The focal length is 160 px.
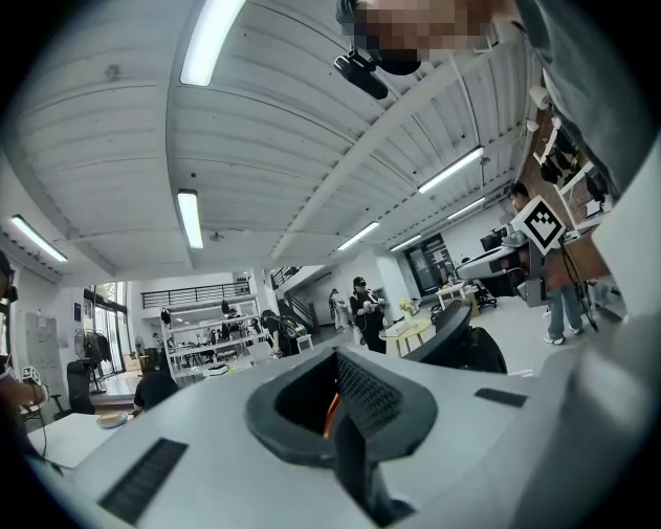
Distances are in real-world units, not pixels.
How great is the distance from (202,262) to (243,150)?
287.6cm

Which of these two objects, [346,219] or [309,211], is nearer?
[309,211]

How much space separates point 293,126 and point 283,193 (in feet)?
3.326

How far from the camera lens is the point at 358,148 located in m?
1.600

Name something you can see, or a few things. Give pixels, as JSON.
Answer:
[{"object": "backrest", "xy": [461, 336]}]

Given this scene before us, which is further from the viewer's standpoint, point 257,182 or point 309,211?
point 309,211

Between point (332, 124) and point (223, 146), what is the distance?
3.706 ft

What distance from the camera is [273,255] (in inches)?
151.19

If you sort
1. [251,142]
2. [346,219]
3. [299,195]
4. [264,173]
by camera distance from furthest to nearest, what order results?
[346,219] → [299,195] → [264,173] → [251,142]

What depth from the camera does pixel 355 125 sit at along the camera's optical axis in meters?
1.387

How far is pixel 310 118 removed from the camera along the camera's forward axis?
1217 mm

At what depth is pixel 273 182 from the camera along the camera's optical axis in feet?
6.235

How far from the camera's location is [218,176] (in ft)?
4.843

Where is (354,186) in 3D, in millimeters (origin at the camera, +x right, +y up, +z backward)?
(397, 1283, -2440)

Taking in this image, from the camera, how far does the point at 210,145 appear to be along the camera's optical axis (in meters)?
1.094

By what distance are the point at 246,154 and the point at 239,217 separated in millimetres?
1180

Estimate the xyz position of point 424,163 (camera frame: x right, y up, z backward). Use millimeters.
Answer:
(1598, 1714, -2185)

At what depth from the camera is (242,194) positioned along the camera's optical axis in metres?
1.894
